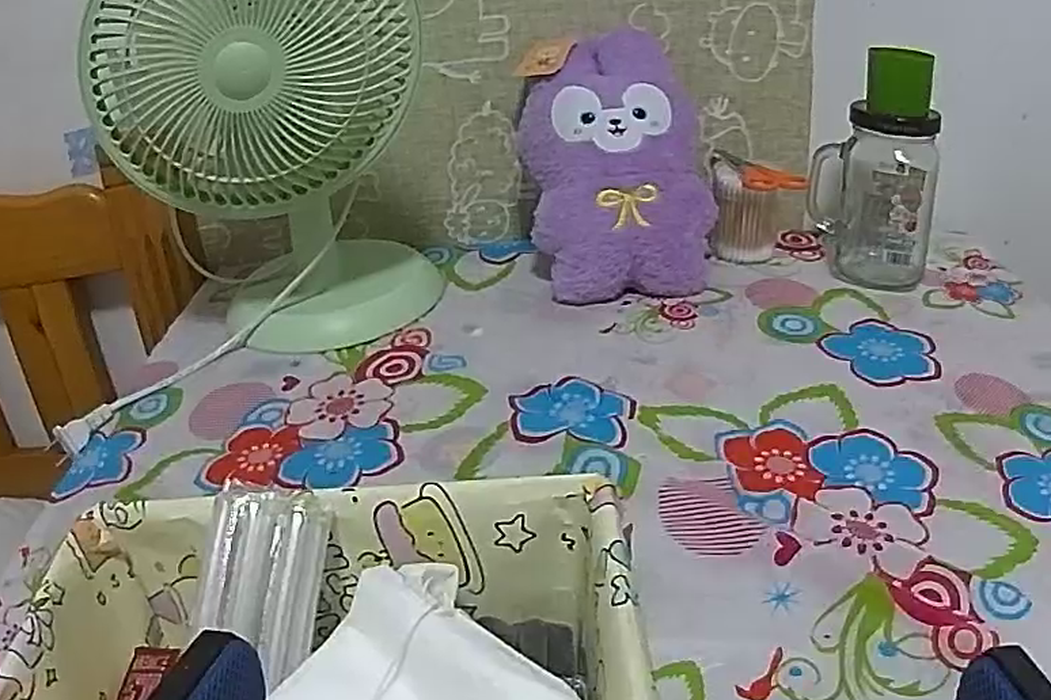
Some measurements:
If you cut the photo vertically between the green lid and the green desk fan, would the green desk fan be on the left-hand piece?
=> yes
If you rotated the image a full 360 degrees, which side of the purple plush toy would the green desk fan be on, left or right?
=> left
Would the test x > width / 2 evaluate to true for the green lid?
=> yes
